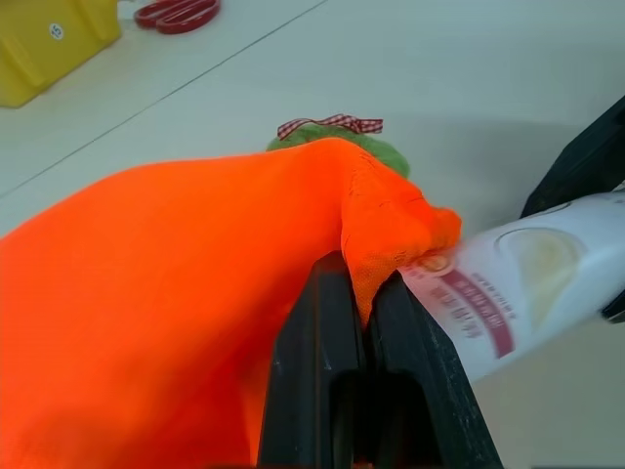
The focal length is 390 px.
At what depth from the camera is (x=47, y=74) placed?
33.2 centimetres

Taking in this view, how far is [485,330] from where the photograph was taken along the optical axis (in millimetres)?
98

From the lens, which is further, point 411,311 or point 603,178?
point 603,178

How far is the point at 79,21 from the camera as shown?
351 mm

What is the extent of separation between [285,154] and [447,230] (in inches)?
2.00

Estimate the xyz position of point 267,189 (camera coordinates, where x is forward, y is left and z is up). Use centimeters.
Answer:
(10.8, 1.3, 1.3)

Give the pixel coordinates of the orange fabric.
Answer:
(175, 293)

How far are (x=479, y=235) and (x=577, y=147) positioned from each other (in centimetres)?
6.3

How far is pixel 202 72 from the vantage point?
318 mm

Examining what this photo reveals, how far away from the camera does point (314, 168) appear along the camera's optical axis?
0.337 feet

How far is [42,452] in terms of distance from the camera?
86 millimetres

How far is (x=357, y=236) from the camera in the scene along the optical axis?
78 millimetres

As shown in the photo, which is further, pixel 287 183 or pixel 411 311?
pixel 287 183

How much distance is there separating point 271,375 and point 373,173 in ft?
0.174

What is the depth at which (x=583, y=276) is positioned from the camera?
114mm

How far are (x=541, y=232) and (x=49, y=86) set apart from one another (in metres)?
0.398

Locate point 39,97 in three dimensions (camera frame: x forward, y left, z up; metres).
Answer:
(0.330, 0.237, 0.120)

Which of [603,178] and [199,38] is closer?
[603,178]
